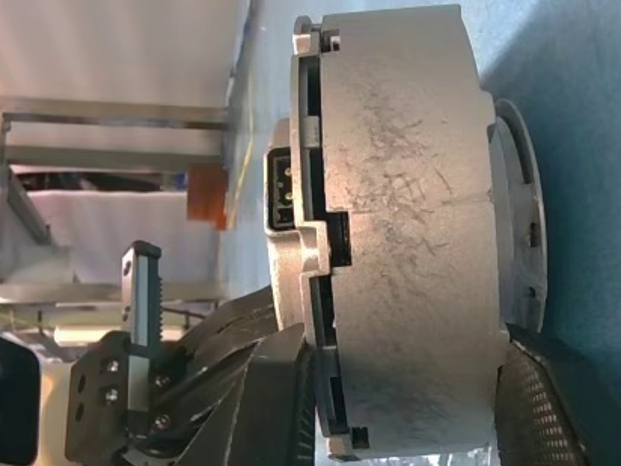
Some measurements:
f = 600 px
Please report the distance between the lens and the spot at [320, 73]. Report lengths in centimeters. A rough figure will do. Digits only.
10
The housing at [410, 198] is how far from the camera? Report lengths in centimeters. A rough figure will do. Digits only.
9
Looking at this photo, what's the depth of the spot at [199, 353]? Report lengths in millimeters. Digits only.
176
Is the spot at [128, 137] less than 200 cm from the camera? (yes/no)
yes
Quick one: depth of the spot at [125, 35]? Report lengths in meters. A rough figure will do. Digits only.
0.82
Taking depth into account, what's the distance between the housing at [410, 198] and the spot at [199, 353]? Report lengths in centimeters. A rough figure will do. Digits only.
11
